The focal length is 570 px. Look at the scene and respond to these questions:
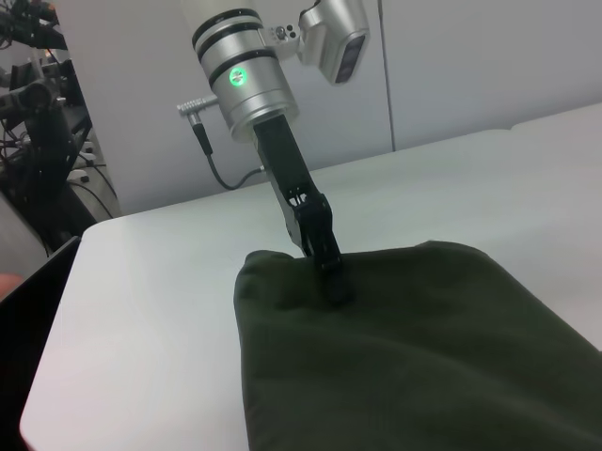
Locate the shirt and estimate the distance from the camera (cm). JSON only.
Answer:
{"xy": [422, 357], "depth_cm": 38.6}

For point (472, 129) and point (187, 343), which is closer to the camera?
point (187, 343)

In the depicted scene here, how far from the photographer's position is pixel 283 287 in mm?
482

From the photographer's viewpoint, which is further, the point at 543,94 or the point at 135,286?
the point at 543,94

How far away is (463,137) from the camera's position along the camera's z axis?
0.825 metres

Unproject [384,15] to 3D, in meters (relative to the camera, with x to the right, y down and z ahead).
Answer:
(0.105, -0.285, 0.774)

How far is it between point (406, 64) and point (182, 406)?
583 millimetres

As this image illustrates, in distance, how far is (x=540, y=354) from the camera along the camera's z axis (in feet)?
1.215

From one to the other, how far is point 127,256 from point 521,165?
1.555ft

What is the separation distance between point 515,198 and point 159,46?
47.7 cm

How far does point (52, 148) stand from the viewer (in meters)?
1.520

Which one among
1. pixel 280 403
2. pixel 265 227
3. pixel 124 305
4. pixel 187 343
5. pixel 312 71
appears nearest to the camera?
pixel 280 403

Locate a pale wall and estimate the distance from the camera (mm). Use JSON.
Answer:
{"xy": [488, 67], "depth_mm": 826}

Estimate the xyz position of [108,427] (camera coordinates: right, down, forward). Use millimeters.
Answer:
(-135, 137, 391)

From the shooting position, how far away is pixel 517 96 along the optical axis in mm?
851

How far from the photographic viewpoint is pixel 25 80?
4.936 ft

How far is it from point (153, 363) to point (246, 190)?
0.370 meters

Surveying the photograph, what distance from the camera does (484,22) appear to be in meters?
0.801

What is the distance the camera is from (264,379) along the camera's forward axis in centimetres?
39.5
